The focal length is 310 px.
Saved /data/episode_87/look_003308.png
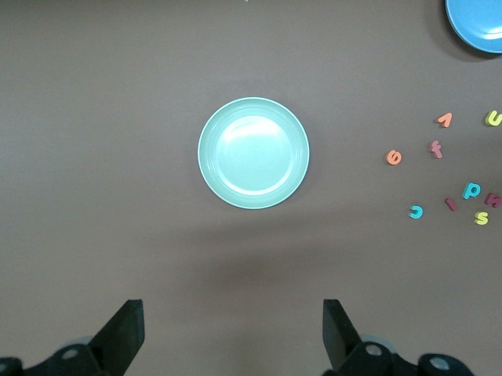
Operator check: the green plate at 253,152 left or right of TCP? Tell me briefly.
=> In this image, the green plate at 253,152 sits on the gripper's right.
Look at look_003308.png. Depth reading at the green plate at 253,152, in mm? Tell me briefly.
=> Relative to the camera, the green plate at 253,152 sits at a depth of 556 mm.
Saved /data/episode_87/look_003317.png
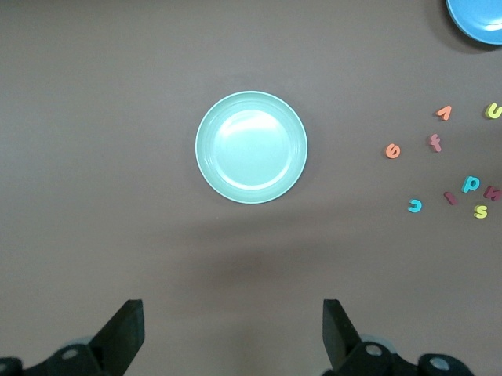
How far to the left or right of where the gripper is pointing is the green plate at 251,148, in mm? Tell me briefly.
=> Measured left/right from the fingertips, the green plate at 251,148 sits 6 mm to the right.
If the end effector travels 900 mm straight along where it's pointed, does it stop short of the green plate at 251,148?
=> No
